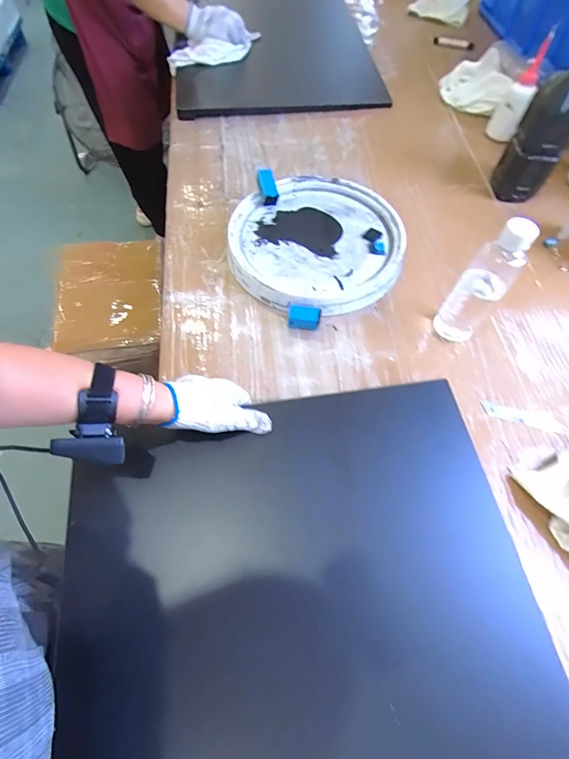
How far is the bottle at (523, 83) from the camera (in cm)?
75.1
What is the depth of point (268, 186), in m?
0.66
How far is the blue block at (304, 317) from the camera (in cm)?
58.3
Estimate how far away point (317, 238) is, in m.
0.64
